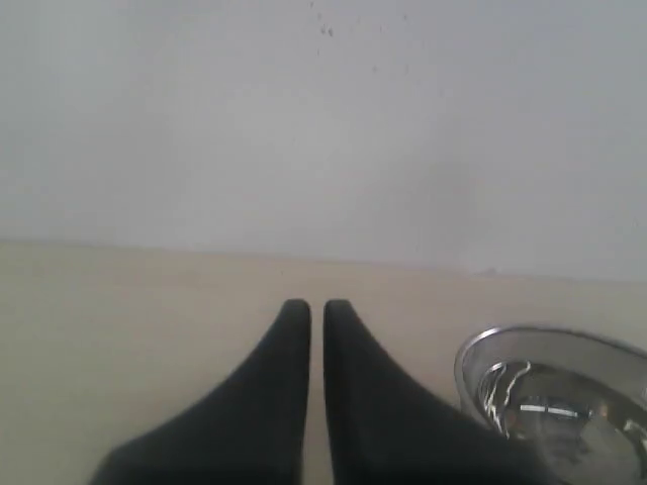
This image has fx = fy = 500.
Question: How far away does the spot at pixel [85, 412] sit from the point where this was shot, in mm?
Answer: About 382 millimetres.

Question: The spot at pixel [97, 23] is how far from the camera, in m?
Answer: Depth: 0.570 metres.

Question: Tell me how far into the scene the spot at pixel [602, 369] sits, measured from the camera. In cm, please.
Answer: Looks like 43.5 centimetres.

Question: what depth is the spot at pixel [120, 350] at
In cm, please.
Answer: I'd say 46.0 centimetres.

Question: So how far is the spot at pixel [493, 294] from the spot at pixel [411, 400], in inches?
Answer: That's roughly 25.3 inches.

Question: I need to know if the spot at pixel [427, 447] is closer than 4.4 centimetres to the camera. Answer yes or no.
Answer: no

